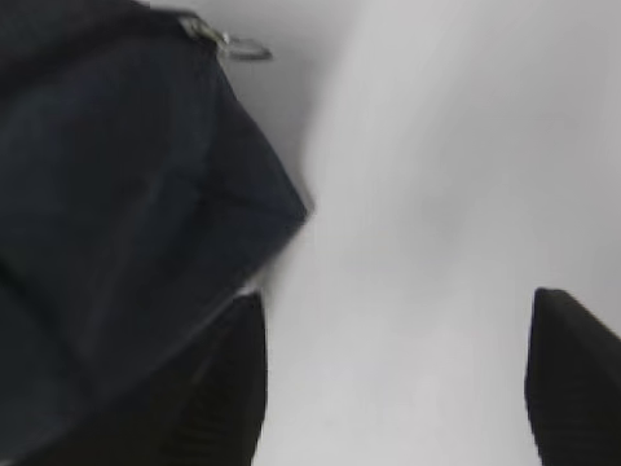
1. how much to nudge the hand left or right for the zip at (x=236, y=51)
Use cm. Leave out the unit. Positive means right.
-8.3
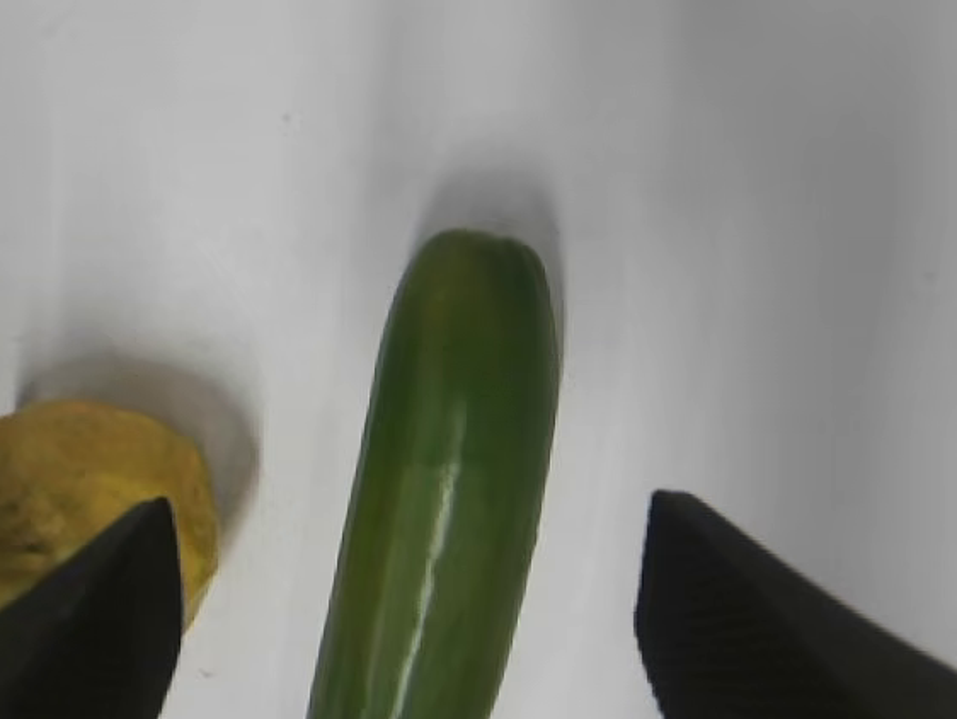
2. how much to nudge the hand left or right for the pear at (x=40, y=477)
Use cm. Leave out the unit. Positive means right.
-8.4
